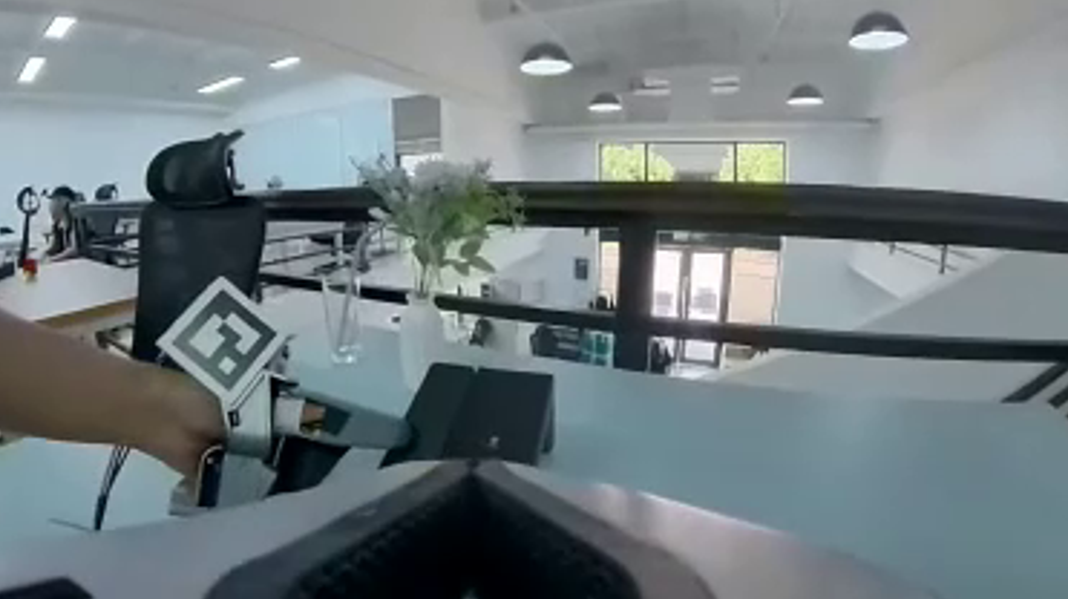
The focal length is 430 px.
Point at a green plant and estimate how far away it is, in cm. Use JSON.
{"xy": [441, 205], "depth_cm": 55.7}
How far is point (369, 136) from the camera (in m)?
6.04
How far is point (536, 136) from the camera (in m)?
7.49
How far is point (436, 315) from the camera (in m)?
0.56
